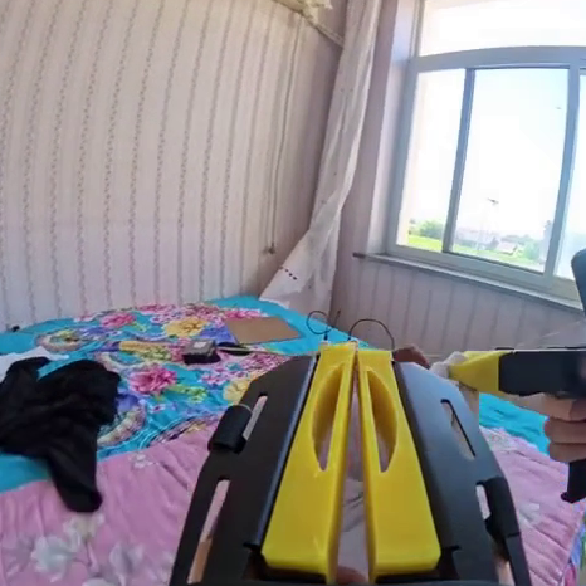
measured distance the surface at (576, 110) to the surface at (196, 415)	2.10 m
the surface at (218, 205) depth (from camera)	1.97 m
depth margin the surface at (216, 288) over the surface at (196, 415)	1.16 m
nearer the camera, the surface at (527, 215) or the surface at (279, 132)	The surface at (527, 215)
